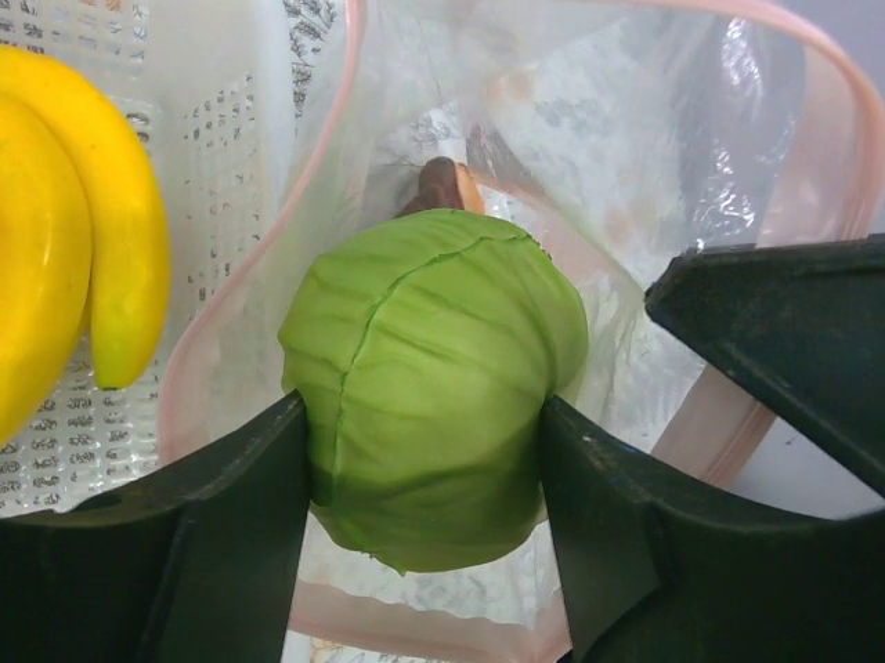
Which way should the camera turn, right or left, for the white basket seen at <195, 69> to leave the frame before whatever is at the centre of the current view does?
right
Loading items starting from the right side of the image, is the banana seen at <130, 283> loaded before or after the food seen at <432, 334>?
after
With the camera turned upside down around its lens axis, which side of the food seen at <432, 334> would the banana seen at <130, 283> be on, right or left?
right
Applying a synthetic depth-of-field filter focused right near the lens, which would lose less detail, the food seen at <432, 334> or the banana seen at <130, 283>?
the food
